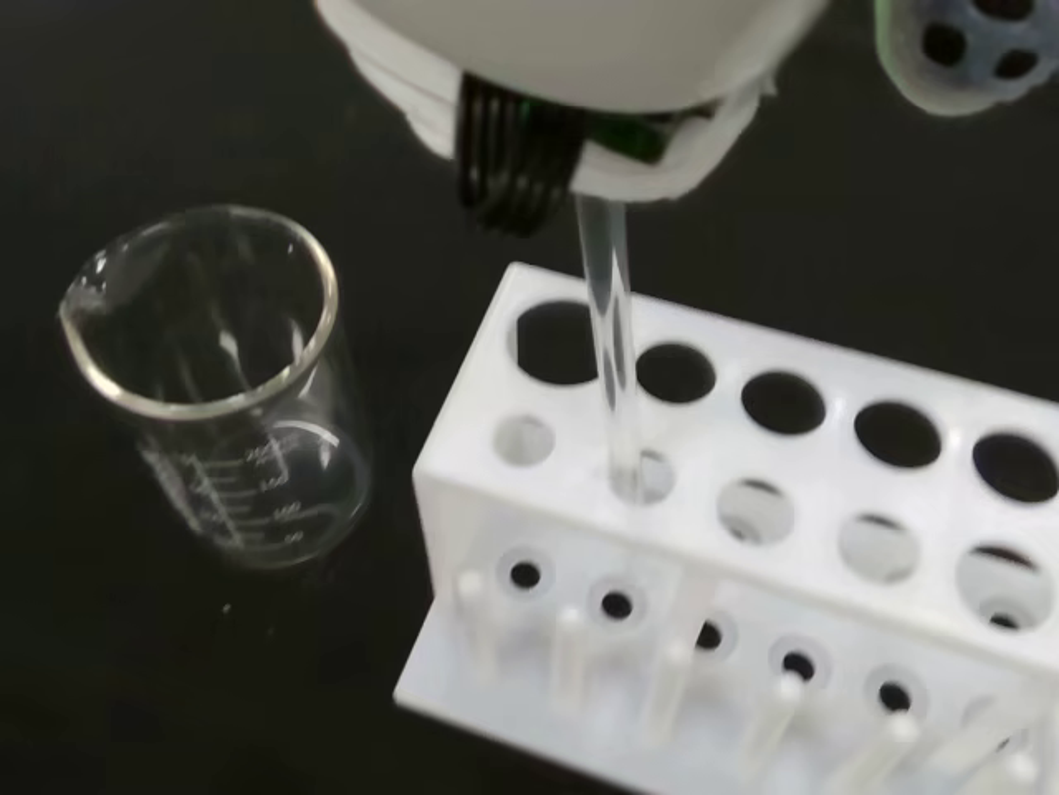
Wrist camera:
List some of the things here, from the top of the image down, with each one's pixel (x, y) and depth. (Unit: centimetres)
- clear glass beaker: [215, 333]; 31.0 cm
- white test tube rack: [839, 570]; 23.1 cm

